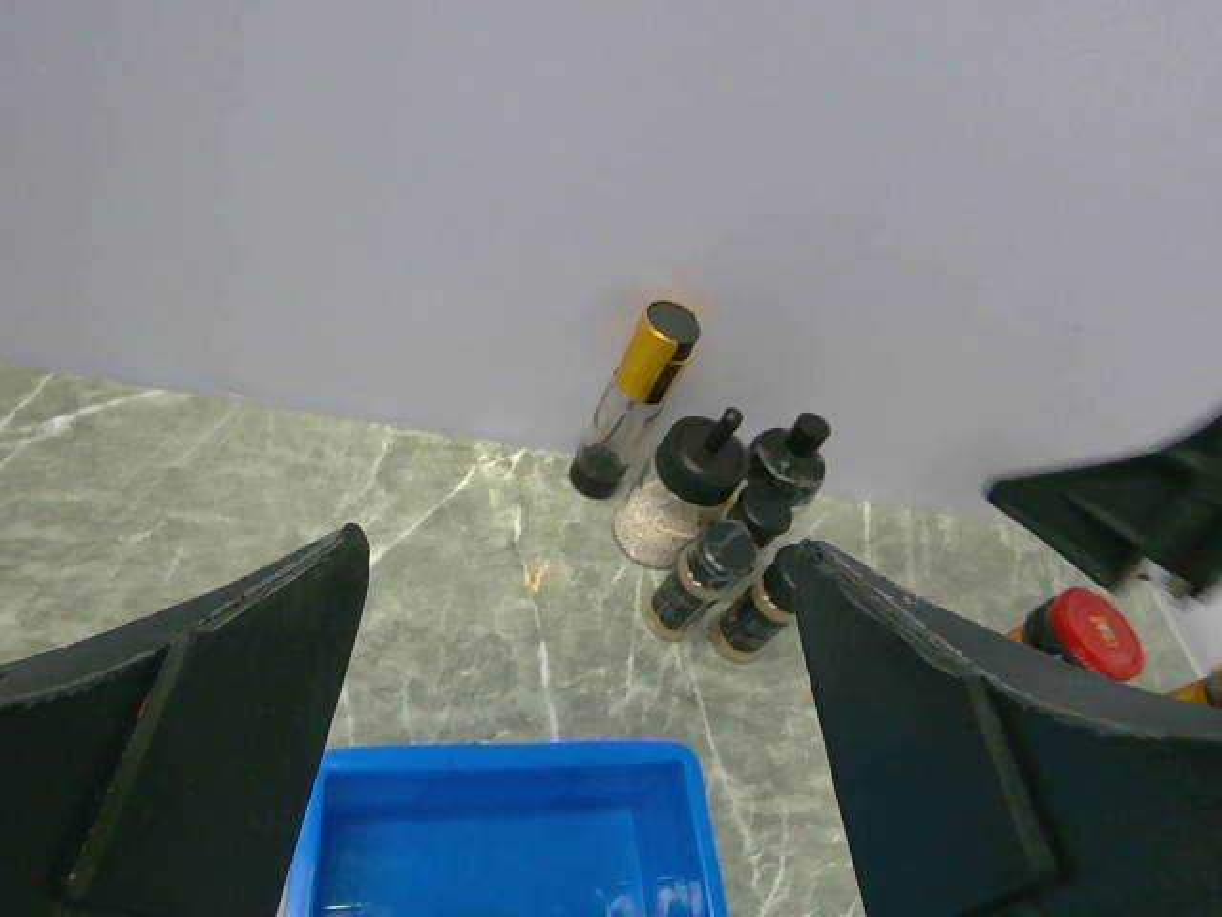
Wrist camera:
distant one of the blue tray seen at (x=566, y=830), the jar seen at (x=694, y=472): the jar
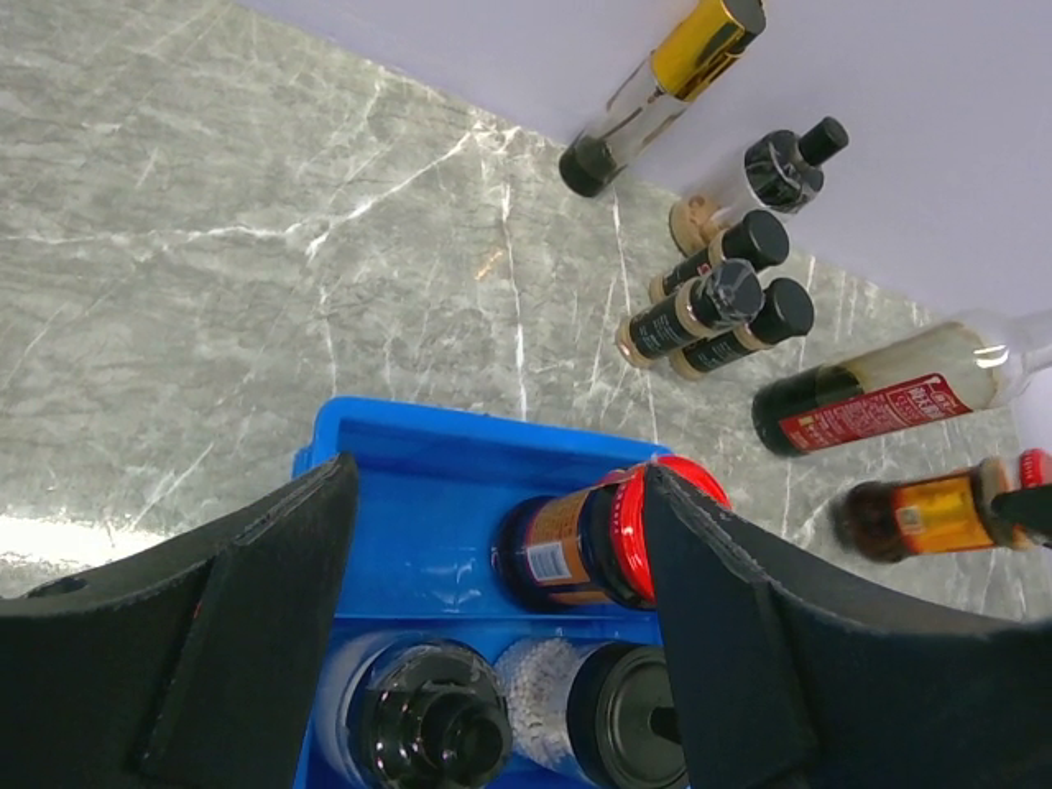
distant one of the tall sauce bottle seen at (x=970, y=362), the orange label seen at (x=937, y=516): the orange label
